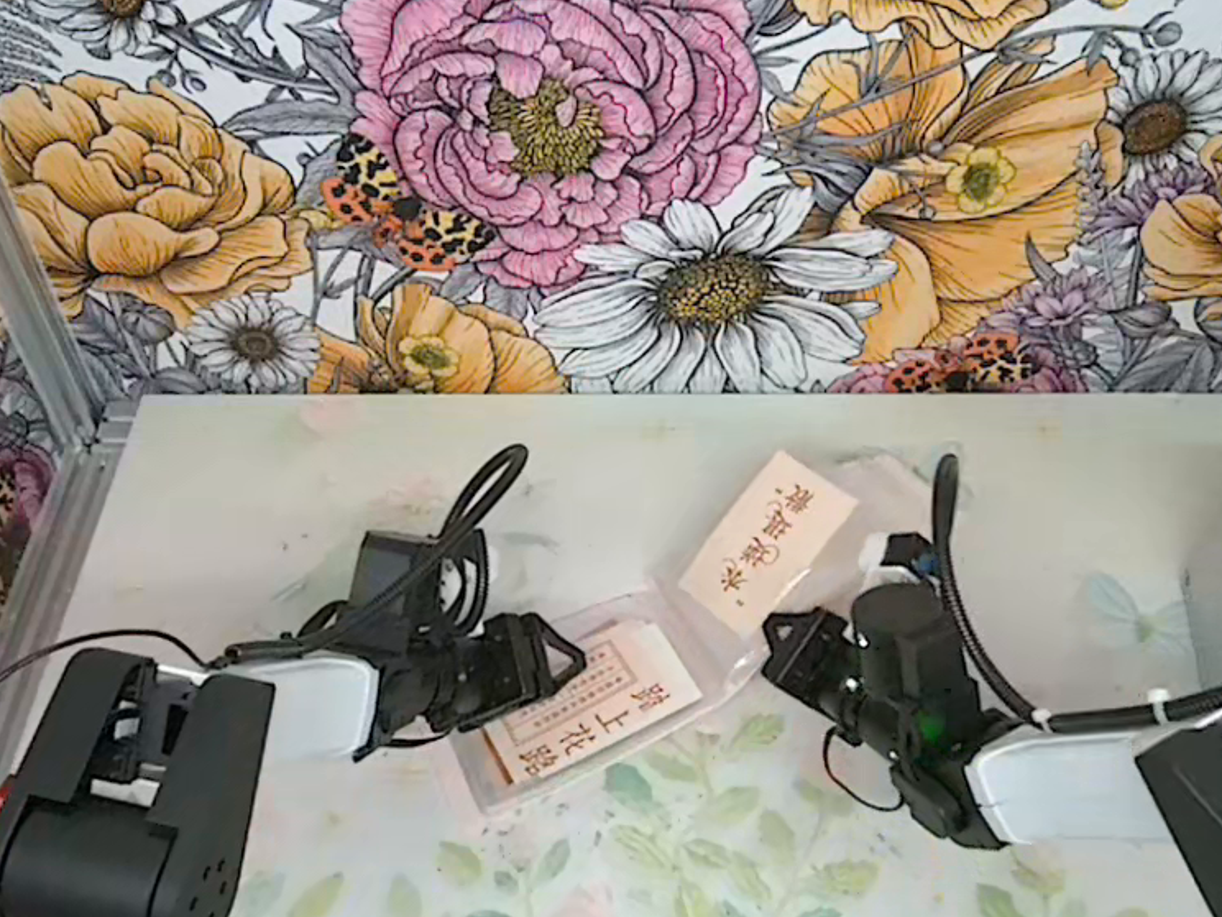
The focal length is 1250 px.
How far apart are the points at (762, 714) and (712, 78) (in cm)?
51.7
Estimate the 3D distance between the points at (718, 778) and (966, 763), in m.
0.30
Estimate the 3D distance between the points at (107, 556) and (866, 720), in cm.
71.2
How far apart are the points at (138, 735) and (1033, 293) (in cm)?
91.9
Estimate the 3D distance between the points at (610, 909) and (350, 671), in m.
0.31
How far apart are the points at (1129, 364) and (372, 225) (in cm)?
75.6
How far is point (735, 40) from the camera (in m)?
0.99
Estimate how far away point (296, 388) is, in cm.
126.5
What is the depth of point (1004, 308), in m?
1.19
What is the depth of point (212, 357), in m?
1.24
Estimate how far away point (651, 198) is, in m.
1.09
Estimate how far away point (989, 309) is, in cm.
119.6
